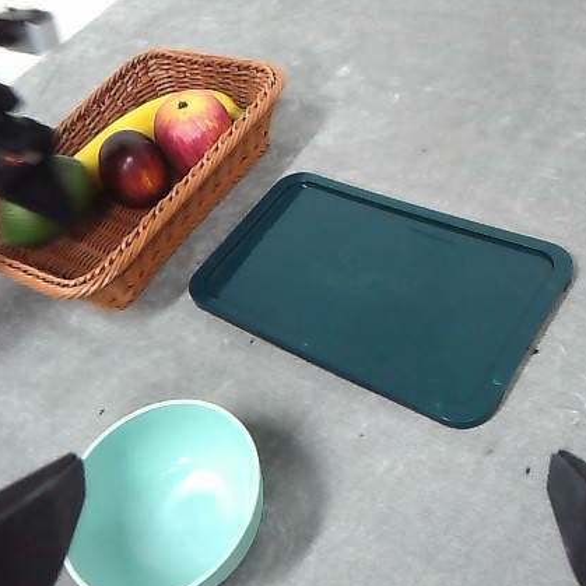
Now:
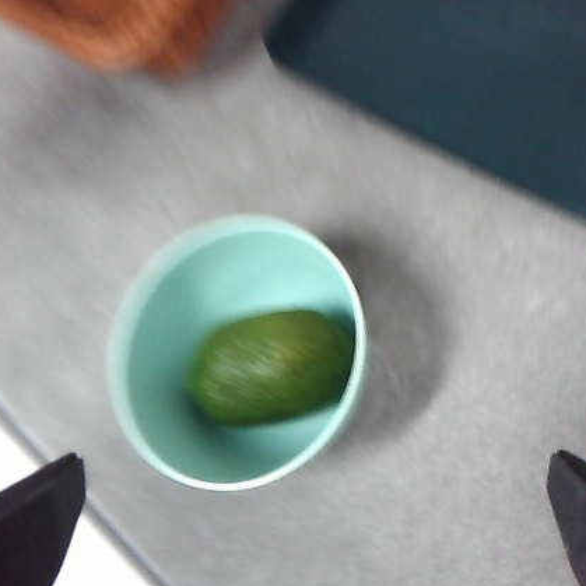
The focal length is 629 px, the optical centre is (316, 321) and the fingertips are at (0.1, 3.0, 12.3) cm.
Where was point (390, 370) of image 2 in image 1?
[280, 524]
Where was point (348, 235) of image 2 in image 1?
[249, 422]
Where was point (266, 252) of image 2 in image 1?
[188, 426]
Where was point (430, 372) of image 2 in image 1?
[310, 523]
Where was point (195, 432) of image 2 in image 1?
[115, 563]
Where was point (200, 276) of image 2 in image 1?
[135, 445]
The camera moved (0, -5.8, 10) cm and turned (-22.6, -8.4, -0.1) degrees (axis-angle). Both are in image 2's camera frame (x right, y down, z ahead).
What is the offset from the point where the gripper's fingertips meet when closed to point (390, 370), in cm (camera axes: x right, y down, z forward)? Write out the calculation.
Same point in image 1: (280, 524)
Lens distortion: small
With the camera's turn undone = (280, 524) rotated by (22.6, 8.4, 0.1) degrees = (373, 269)
Parallax in y = 269 − 370 = -101 px
Pixels from centre = 269 − 321 = -52 px
Depth = (focal length × move down − pixels from centre × move ahead) / parallax = (629 × (-5.8) − (-52) × 10) / (-101) = (-3648.2 − (-520)) / (-101) = -3128.2 / (-101) = 31.0 cm
Right of the camera = (x − centre x) × depth / focal length = (390 − 316) × 31.0 / 629 = 3.6 cm
Down from the camera = (y − centre y) × depth / focal length = (370 − 321) × 31.0 / 629 = 2.4 cm
Offset = (right, down, depth) − fingertips = (3.6, 2.4, 31.0) − (0.1, 3.0, 12.3) = (3.5, -0.6, 18.7) cm
If I closed now, would that point be between the fingertips? no
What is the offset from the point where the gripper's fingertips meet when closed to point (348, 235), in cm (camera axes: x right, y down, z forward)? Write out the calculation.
Same point in image 1: (249, 422)
Lens distortion: small
With the camera's turn undone = (249, 422) rotated by (22.6, 8.4, 0.1) degrees = (342, 170)
Parallax in y = 170 − 235 = -65 px
Pixels from centre = 170 − 321 = -151 px
Depth = (focal length × move down − pixels from centre × move ahead) / parallax = (629 × (-5.8) − (-151) × 10) / (-65) = (-3648.2 − (-1510)) / (-65) = -2138.2 / (-65) = 32.9 cm
Right of the camera = (x − centre x) × depth / focal length = (348 − 316) × 32.9 / 629 = 1.7 cm
Down from the camera = (y − centre y) × depth / focal length = (235 − 321) × 32.9 / 629 = -4.5 cm
Offset = (right, down, depth) − fingertips = (1.7, -4.5, 32.9) − (0.1, 3.0, 12.3) = (1.6, -7.5, 20.6) cm
If I closed now, would that point be between the fingertips? no
